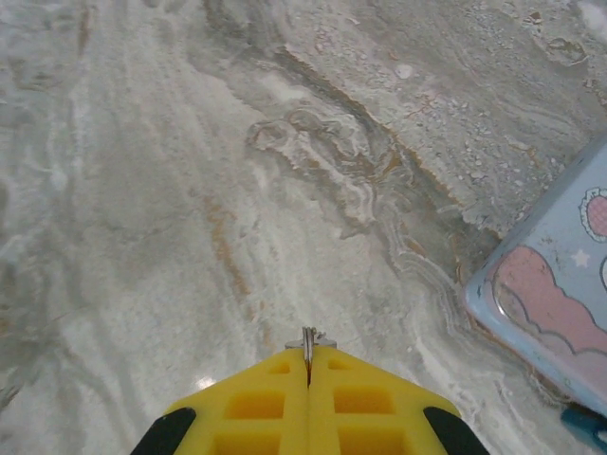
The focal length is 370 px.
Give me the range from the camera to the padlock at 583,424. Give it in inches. 6.5 inches.
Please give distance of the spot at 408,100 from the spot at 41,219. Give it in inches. 10.8 inches.
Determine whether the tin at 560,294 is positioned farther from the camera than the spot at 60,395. Nope.
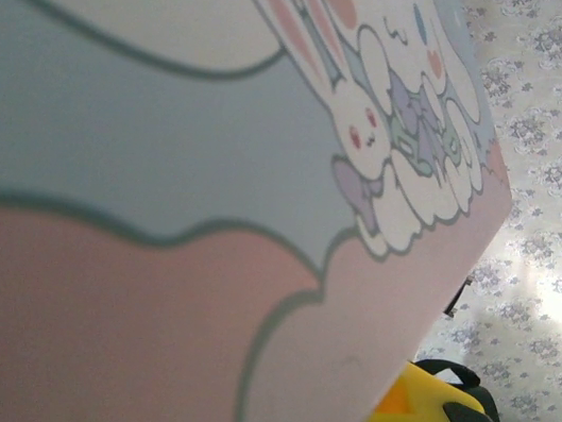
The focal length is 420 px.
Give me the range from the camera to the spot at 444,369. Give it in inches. 11.2 inches.
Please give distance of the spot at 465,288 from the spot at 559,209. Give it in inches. 7.1 inches.
